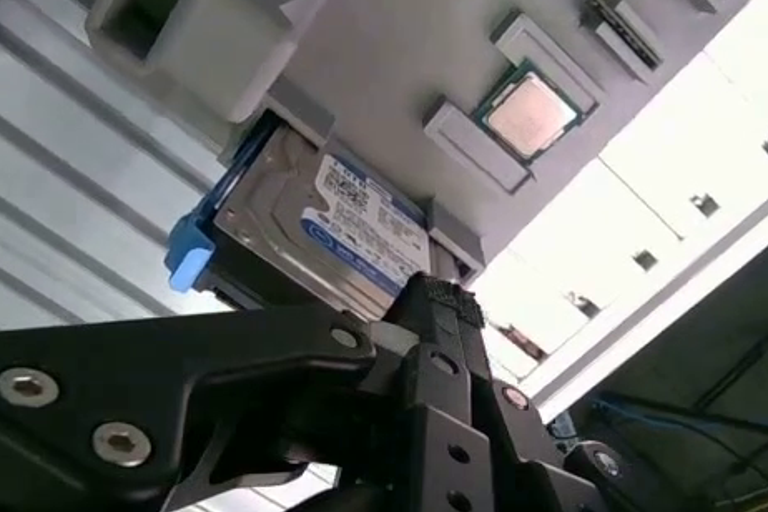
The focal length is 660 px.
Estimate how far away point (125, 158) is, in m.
0.332
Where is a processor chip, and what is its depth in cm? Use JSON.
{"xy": [526, 115], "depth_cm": 29.9}
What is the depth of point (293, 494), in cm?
45.8
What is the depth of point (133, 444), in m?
0.073
